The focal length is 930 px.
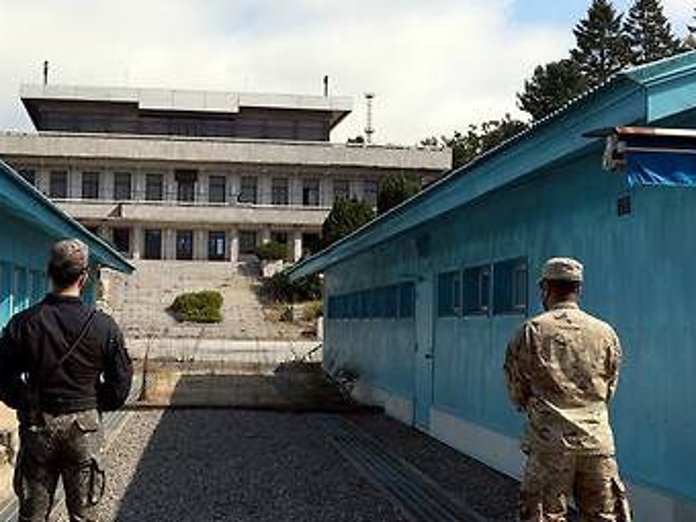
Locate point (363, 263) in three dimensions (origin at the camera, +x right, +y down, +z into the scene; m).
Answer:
(0.29, 0.04, 18.95)

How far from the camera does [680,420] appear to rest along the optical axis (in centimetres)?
662

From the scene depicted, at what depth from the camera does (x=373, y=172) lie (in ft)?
183

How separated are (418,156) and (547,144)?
48.9 metres

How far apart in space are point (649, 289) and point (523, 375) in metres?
2.84

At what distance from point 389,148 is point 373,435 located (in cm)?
4367

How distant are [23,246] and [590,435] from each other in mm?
13574

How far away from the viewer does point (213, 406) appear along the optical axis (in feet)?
53.7

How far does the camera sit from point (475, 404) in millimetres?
10881

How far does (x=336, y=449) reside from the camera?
39.0 feet

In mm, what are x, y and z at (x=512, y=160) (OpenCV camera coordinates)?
(1431, -882, 8349)

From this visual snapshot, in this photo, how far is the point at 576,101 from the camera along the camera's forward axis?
668cm

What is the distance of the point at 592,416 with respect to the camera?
4428mm

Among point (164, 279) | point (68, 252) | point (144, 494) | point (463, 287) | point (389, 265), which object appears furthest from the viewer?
point (164, 279)

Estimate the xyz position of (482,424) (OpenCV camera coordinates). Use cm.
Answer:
(148, 183, 1059)

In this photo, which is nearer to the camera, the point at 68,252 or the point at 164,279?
the point at 68,252

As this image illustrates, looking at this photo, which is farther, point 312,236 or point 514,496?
point 312,236

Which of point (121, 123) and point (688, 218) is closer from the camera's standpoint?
point (688, 218)

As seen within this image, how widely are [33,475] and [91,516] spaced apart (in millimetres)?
327

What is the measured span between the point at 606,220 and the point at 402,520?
117 inches

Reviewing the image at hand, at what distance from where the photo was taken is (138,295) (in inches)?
1649

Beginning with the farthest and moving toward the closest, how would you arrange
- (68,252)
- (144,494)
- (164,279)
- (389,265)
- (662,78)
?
(164,279) > (389,265) > (144,494) > (662,78) > (68,252)

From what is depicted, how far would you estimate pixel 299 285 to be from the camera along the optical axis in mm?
43300
